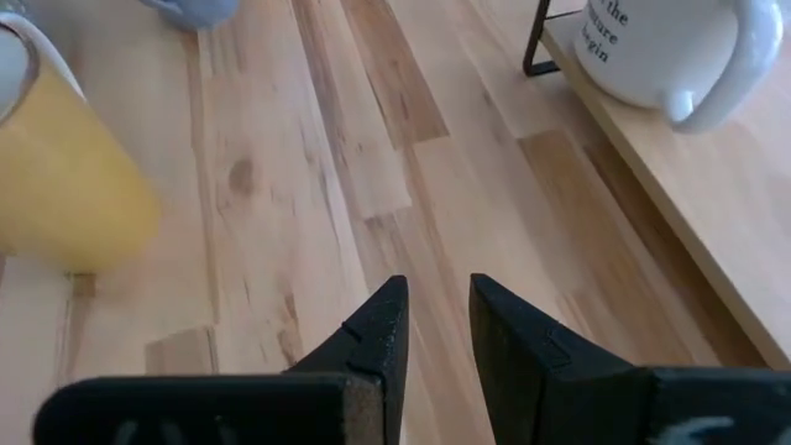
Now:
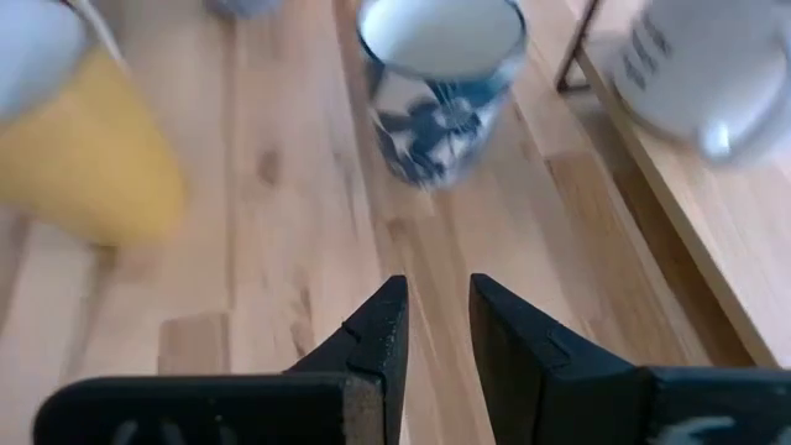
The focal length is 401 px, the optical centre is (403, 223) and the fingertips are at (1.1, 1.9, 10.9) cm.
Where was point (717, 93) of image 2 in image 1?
[678, 58]
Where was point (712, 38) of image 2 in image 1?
[666, 3]
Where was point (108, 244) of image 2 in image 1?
[82, 271]
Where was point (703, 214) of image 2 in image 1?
[676, 180]
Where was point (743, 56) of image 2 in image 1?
[697, 18]
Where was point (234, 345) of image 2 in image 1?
[221, 359]
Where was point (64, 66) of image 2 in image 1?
[13, 95]
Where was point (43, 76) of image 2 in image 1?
out of view
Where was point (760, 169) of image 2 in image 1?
[724, 127]
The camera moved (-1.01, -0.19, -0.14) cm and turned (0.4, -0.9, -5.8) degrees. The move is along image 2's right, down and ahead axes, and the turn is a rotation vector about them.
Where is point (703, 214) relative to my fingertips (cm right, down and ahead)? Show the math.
Same point in image 1: (676, 180)
Lens distortion: small, but there's too little parallax to triangulate reliably
Depth by eye ≈ 22.2 cm
Right of the camera ≈ 16.9 cm
Down from the camera ≈ -0.5 cm
Offset = (right, down, depth) − fingertips = (16.9, -0.5, 22.2) − (1.1, 1.9, 10.9) = (15.8, -2.4, 11.3) cm
Between the fingers? no
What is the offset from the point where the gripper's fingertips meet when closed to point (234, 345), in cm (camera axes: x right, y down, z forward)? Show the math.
Same point in image 1: (221, 359)
Lens distortion: small
Without the rotation = (221, 359) rotated by (-0.4, 0.9, 5.8) degrees = (215, 342)
Shift in x = 215 − 234 = -19 px
Pixels from centre = 215 − 403 = -188 px
Depth = (focal length × move right − pixels from centre × move ahead) ÷ shift = (401 × (-1.01) − (-188) × (-0.14)) ÷ (-19) = (-405.01 − 26.32) ÷ (-19) = -431.33 ÷ (-19) = 22.7 cm
Right of the camera = (x − centre x) × depth ÷ focal length = (234 − 403) × 22.7 ÷ 401 = -9.6 cm
Down from the camera = (y − centre y) × depth ÷ focal length = (345 − 223) × 22.7 ÷ 401 = 6.9 cm
Offset = (right, down, depth) − fingertips = (-9.6, 6.9, 22.7) − (1.1, 1.9, 10.9) = (-10.7, 5.0, 11.8) cm
Between the fingers? no
